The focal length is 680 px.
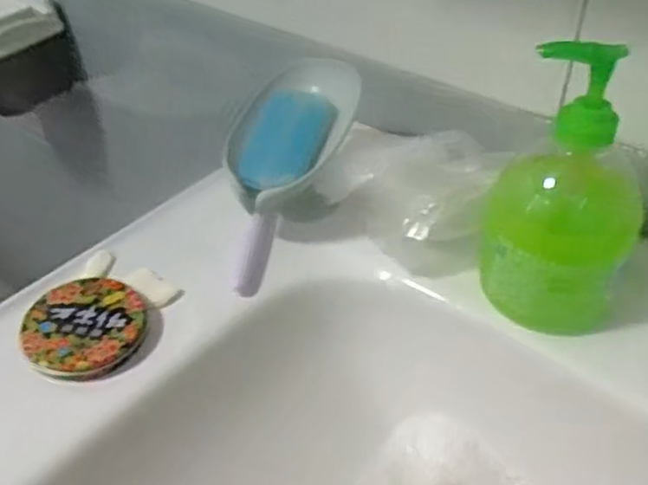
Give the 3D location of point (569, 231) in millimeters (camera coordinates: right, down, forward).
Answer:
(138, -6, 380)

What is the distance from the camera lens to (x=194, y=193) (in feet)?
1.685

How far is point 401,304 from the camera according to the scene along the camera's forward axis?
1.547 feet

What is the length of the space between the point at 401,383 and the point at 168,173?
657 millimetres

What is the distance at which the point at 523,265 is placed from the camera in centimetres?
38.7

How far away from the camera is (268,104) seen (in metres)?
0.474

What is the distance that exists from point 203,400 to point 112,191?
1.964ft

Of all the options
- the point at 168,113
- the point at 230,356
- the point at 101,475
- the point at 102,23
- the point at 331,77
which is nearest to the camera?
the point at 101,475

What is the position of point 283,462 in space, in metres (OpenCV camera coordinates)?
(-0.026, 0.143, 0.439)

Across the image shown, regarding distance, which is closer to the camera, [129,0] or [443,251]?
[443,251]

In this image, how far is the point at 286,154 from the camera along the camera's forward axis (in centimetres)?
46.4

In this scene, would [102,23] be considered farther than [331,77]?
Yes

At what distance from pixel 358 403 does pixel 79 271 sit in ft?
0.675

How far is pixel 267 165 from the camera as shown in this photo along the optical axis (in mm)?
463

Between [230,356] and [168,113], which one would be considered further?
[168,113]

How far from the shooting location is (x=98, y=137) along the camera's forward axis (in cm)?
88.5

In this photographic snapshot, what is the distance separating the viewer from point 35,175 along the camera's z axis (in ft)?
5.617

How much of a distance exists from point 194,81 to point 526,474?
0.777m

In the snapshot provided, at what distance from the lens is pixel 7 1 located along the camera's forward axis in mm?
769

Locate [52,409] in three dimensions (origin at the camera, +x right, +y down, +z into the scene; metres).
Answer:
(-0.169, 0.104, 0.422)

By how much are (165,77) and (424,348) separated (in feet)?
2.223

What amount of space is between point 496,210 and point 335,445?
189 mm

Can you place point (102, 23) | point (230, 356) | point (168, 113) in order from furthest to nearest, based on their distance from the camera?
1. point (168, 113)
2. point (102, 23)
3. point (230, 356)
